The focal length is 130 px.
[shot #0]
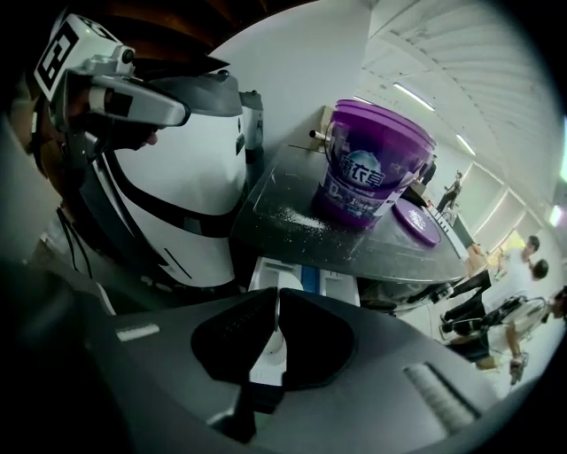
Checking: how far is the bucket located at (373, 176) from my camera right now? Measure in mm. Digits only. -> 146
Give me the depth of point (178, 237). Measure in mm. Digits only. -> 357
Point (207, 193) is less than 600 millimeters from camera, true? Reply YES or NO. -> YES
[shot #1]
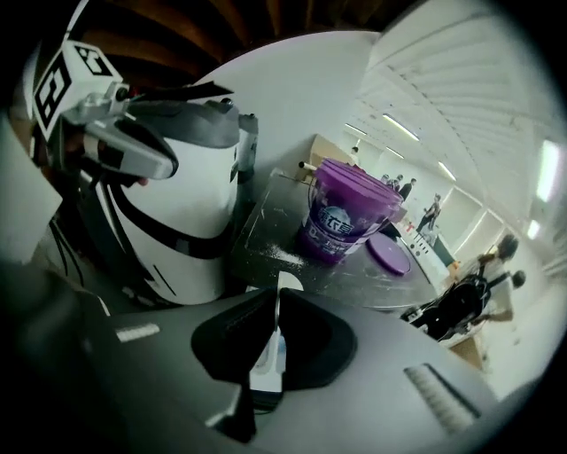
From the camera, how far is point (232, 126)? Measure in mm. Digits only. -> 361
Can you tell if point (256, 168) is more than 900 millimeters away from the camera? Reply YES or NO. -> YES
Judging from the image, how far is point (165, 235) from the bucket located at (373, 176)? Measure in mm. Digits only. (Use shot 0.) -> 521
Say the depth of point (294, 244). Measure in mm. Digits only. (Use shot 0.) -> 163
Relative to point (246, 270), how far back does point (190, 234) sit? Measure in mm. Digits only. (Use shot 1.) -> 163
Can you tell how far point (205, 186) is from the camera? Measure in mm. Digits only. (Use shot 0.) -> 327
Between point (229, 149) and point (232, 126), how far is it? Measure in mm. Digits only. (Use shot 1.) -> 84
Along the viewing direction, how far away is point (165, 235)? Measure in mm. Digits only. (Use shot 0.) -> 338
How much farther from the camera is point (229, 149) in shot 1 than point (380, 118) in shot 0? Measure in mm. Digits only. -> 262
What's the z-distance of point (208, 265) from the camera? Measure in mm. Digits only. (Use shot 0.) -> 489
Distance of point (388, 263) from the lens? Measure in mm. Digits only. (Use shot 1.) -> 282
